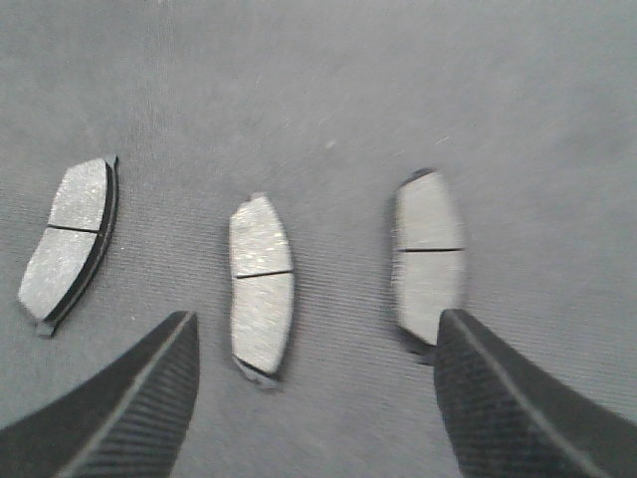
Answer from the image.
- What's the distance from my viewpoint to the spot at pixel (513, 89)? Answer in a sentence.
- The distance from the camera to the spot at pixel (513, 89) is 34.8 cm.
- Does the spot at pixel (454, 111) fall at a range of less than 60 cm from the camera?
- yep
- What's the z-distance of the spot at pixel (331, 144) from the camera? Answer in a sentence.
- From the lens, the spot at pixel (331, 144) is about 33.5 cm away.
- Quick one: depth of the spot at pixel (553, 439)? Answer in a sentence.
- The spot at pixel (553, 439) appears at a camera distance of 6.9 cm.
- How far is the spot at pixel (88, 181) from where the picture was taken? Answer in a sentence.
- The distance from the camera to the spot at pixel (88, 181) comes out to 32.0 cm.
